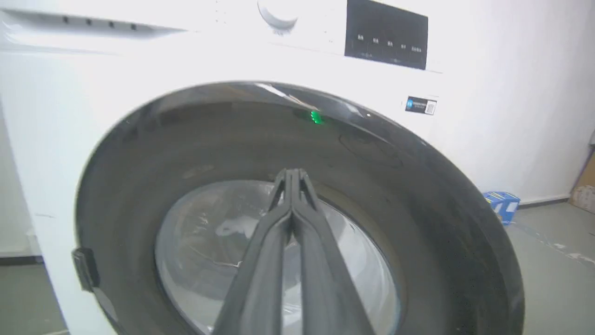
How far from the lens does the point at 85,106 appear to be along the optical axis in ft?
0.843

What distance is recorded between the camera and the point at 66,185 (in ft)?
0.903

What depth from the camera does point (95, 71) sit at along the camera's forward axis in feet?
0.814

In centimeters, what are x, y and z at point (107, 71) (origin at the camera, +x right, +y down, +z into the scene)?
(-21.4, -10.3, 25.2)

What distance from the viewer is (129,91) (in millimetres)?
262

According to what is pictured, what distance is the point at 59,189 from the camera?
27.4 cm

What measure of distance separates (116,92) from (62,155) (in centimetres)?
10.4

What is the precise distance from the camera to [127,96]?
26.2cm

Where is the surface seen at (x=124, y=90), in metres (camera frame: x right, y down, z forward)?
(-0.200, -0.084, 0.261)

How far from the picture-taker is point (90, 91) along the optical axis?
25.3cm

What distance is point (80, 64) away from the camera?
0.241 m

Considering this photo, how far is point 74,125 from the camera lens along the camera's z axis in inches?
10.25

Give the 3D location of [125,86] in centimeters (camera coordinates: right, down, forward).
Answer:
(-19.9, -8.7, 26.0)
